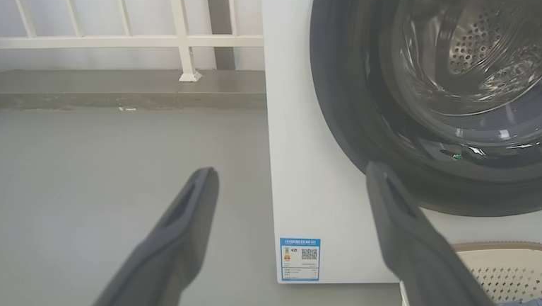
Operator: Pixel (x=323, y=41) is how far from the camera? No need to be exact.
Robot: Approx. 37 centimetres
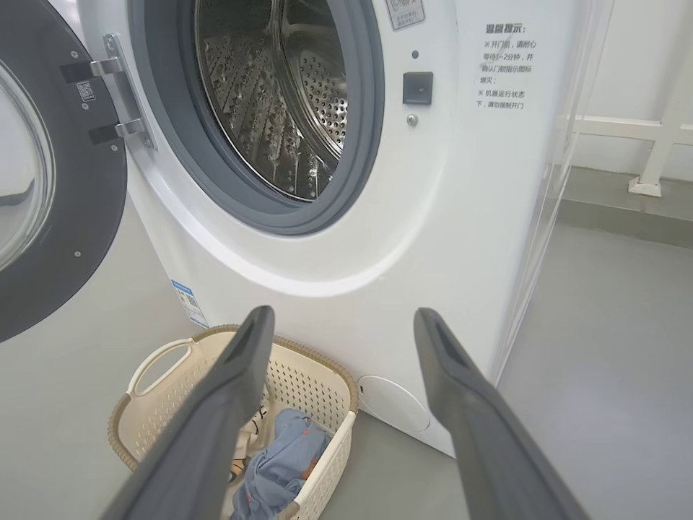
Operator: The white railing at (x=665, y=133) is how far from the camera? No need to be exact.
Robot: Approx. 90 centimetres
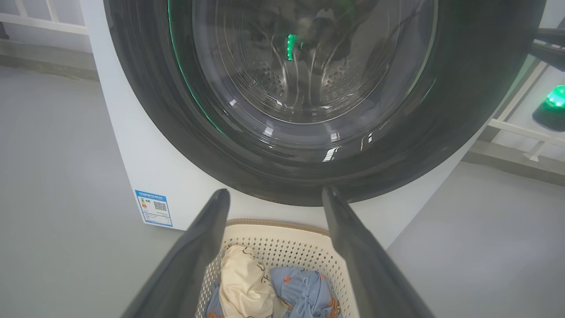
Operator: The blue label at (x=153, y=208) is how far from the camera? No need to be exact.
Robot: Approx. 48 centimetres
